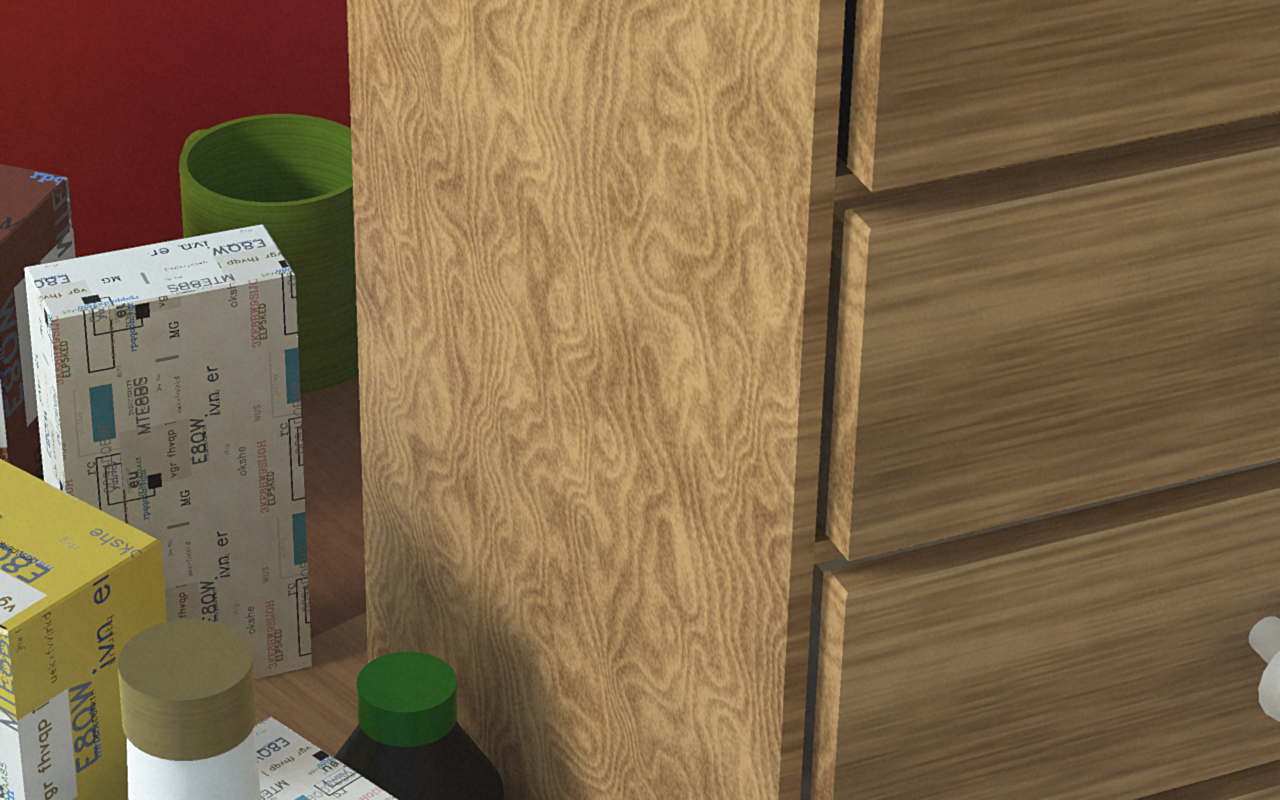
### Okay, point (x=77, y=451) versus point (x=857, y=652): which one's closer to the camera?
That's point (x=857, y=652).

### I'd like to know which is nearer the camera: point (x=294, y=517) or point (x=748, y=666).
Point (x=748, y=666) is closest.

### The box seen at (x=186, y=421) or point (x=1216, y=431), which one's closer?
That's point (x=1216, y=431).

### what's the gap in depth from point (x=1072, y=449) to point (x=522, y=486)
Point (x=522, y=486) is farther by 17.7 centimetres.

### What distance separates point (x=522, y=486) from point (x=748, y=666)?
Around 15.7 centimetres, point to point.

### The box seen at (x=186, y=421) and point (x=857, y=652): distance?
Around 42.5 centimetres, point to point.

